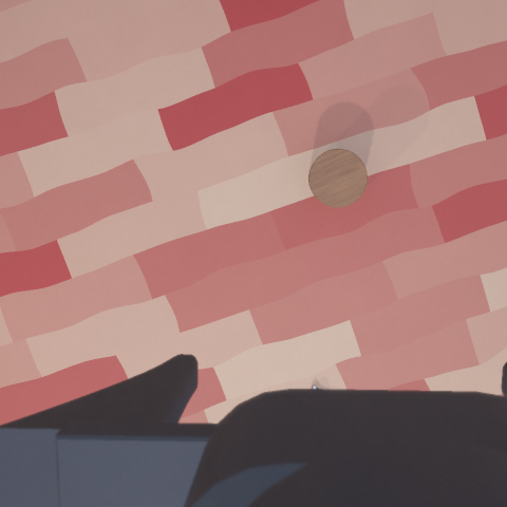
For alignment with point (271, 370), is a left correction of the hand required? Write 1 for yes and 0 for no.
1

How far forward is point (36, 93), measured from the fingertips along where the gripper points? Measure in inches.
8.4 in.

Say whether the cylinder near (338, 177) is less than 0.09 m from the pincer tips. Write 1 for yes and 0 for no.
0

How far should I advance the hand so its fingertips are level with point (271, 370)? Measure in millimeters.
211 mm.

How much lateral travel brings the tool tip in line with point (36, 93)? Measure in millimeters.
Left 169 mm.

